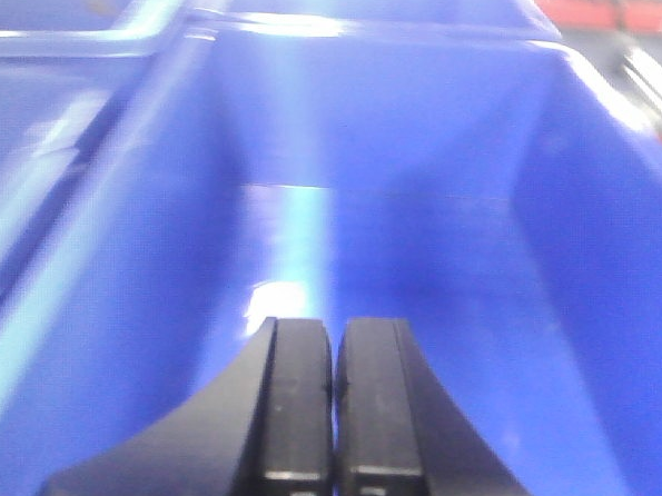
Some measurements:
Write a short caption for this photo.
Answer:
Dark gripper above a blue bin
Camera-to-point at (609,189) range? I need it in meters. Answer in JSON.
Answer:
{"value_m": 0.400}
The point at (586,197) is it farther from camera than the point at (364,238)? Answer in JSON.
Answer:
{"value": false}
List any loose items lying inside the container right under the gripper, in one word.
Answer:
None
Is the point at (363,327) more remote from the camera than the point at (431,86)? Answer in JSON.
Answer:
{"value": false}
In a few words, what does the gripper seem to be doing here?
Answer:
Hovering over an empty container
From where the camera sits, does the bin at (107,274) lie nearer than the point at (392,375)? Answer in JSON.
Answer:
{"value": false}
